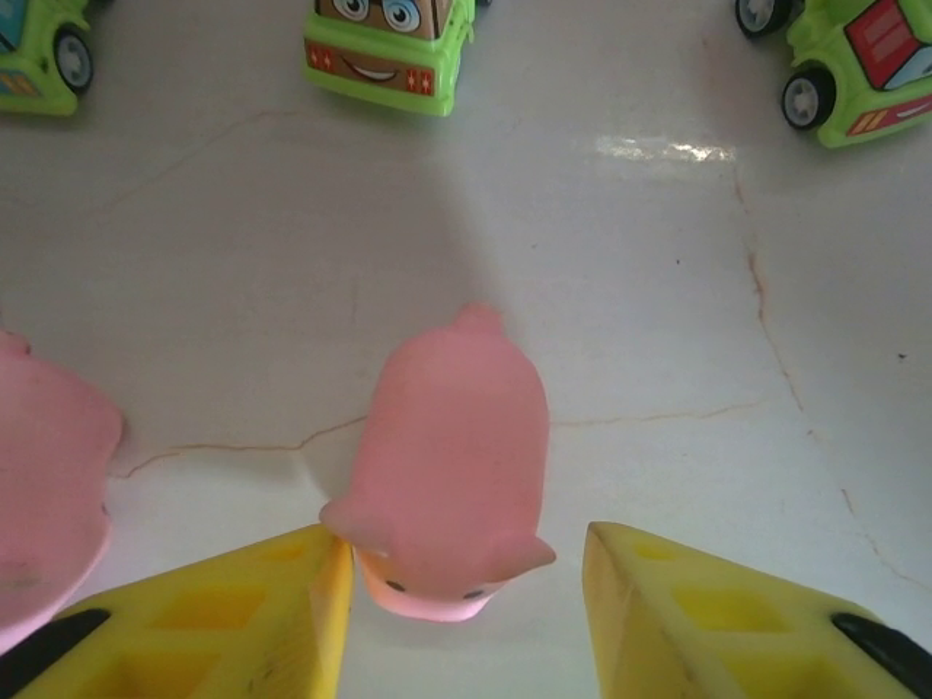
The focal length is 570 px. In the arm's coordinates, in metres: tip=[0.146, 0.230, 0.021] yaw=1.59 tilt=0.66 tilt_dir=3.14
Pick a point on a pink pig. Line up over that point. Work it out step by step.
Pink pig: at (452, 437)
Going straight down, the gripper lands at: (471, 554)
Error right in the image ≈ -0.003 m
Error up in the image ≈ 0.018 m
Image right, in the arm's axes = (cos(yaw), sin(yaw)) = (cos(1.59), sin(1.59)) = (-0.019, 1.000)
Image up, in the arm's axes = (-sin(yaw), cos(yaw)) = (-1.000, -0.019)
Move = error right × image right + error up × image up = -0.003 × (-0.019, 1.000) + 0.018 × (-1.000, -0.019) = (-0.018, -0.003) m
Target = tip + move = (0.146, 0.230) + (-0.018, -0.003) = (0.128, 0.227) m
Distance to move = √((-0.018)² + (-0.003)²) = 0.018 m
Lined up before the move (within 0.02 m)? 0.018 < 0.02, so yes
